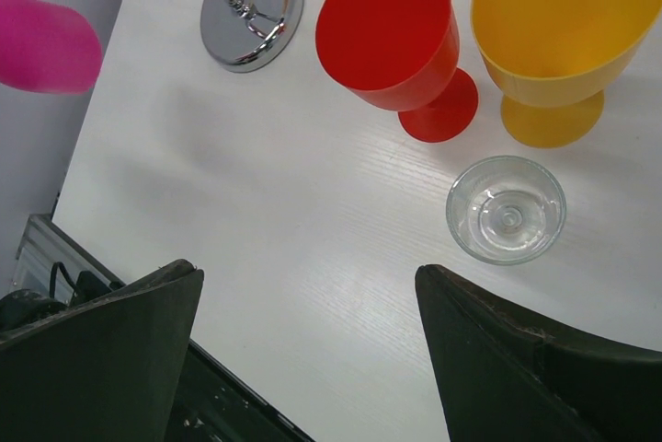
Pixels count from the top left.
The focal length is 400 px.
**If I rotate the picture 270 degrees clockwise, is the gripper below or above the red cup at [429, 87]?**
below

**Coming at the red cup at [429, 87] from the same side as the yellow goblet at [559, 45]: is that the right or left in the camera image?**
right

**Viewed in portrait after a clockwise quarter-turn, does the yellow goblet at [559, 45] lie toward the top or bottom?**
bottom

